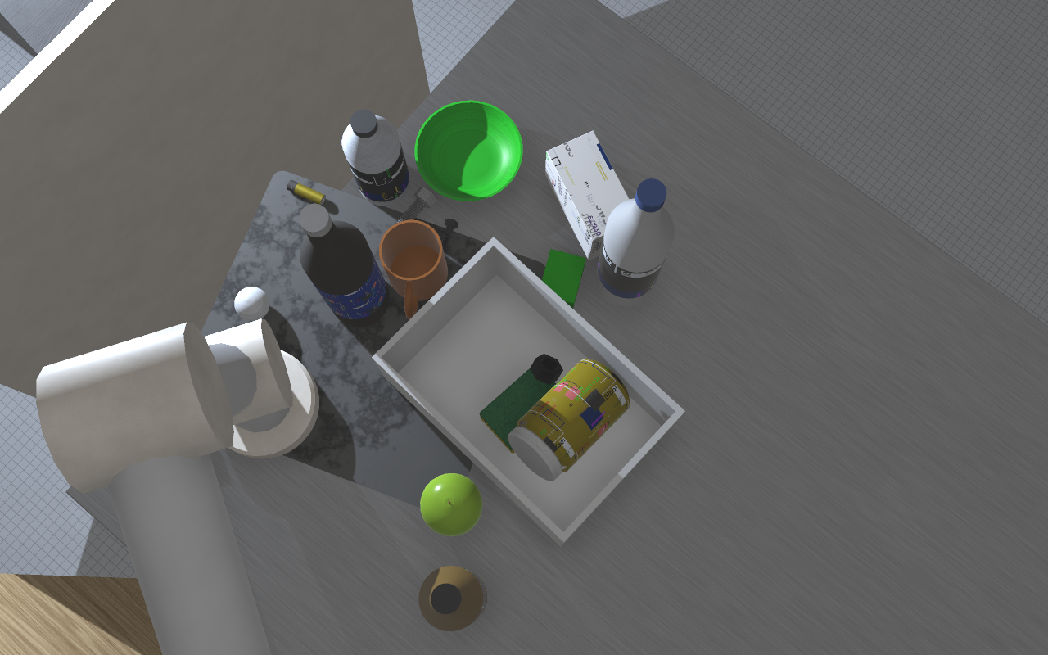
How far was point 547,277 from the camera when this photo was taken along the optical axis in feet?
4.382

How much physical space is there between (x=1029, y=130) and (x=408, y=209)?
5.271 feet

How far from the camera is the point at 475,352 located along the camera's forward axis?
4.386ft

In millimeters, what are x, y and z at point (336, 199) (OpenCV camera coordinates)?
(-244, -167, 1390)

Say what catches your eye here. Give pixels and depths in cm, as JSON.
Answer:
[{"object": "nut", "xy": [546, 368], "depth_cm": 127.1}, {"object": "box", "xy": [584, 188], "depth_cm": 130.7}]

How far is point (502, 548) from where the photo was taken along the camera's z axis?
4.206 ft

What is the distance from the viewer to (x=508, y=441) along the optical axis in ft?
4.190

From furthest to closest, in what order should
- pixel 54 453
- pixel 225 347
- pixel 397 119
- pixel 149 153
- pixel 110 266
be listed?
pixel 397 119 > pixel 110 266 > pixel 149 153 > pixel 225 347 > pixel 54 453

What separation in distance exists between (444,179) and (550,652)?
60.4 cm

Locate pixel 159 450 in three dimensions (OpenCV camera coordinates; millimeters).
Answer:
(-267, 90, 780)

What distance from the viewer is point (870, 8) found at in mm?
2408

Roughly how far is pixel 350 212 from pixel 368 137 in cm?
18.0

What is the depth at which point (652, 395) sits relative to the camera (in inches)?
48.34

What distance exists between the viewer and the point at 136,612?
161.5 cm

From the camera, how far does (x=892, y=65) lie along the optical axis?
7.789 ft

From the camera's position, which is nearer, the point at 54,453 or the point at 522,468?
the point at 54,453

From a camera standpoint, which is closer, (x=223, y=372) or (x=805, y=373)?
(x=223, y=372)

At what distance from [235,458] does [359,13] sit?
2.856 ft
